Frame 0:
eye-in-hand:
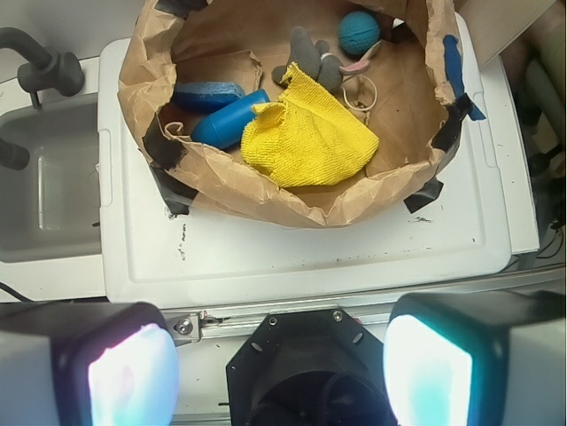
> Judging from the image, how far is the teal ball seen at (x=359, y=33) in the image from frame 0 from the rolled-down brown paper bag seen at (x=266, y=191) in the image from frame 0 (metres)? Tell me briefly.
About 0.209 m, straight-line.
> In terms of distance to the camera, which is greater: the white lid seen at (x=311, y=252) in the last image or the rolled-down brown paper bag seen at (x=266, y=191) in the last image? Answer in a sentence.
The white lid, it's more distant.
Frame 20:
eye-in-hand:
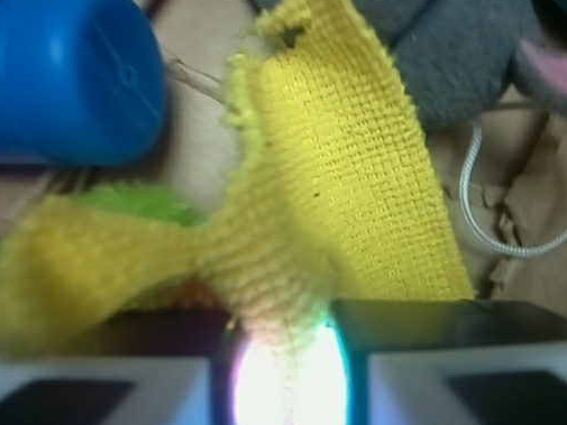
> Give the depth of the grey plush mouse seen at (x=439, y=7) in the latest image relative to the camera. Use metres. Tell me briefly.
Looks like 0.064 m.
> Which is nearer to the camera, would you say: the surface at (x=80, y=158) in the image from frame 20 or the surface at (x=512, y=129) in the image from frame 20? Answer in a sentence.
The surface at (x=80, y=158) in the image from frame 20 is the nearer one.
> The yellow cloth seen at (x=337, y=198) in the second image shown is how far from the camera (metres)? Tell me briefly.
About 0.079 m.
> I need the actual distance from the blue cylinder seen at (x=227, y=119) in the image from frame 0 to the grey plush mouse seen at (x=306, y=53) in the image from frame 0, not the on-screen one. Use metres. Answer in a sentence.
It comes to 0.091 m.
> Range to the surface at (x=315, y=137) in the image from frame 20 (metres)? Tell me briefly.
About 0.077 m.
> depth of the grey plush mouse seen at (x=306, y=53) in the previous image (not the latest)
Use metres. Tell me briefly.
0.252 m from the camera.
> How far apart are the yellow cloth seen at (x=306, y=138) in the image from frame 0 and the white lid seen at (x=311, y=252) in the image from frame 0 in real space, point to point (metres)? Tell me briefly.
About 0.111 m, straight-line.
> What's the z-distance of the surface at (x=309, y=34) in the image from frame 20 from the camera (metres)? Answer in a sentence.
Its depth is about 0.070 m.
